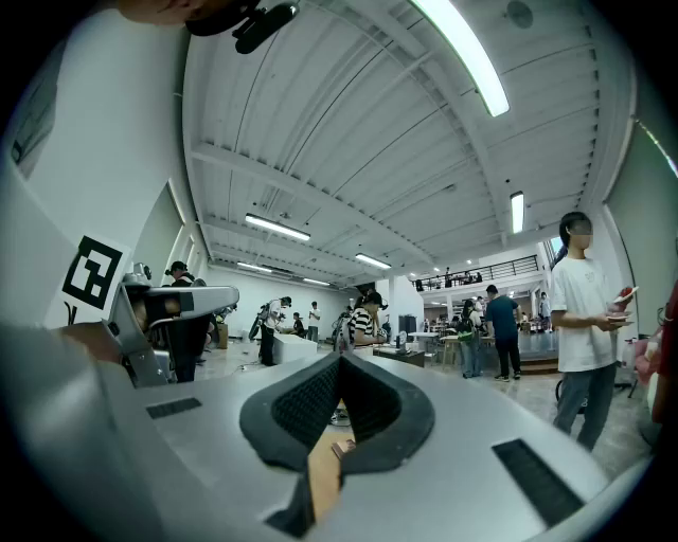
Taking point <301, 188> as the reference, how far behind it is point <203, 274> in depth, in meters? -> 2.31 m
Guess how far point <391, 258> is from the lens. Give it in meters. -> 4.50 m
Say how far point <398, 322> is from point <203, 274>. Give it in meters. -> 6.63 m
camera to point <398, 322> longer than camera to point <408, 199>? -> yes
Compute the depth of point <415, 348> in camera coordinates. Give it in meters. -> 1.74 m
